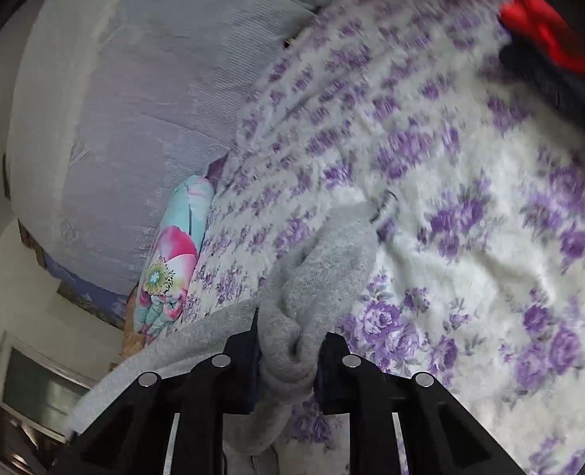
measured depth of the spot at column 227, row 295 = 36.5 cm
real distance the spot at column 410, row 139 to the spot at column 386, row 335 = 17.1 cm
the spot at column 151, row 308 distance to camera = 54.4 cm
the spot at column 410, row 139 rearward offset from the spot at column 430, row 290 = 6.6 cm
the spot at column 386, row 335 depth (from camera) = 13.6 cm
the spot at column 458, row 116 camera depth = 15.4 cm
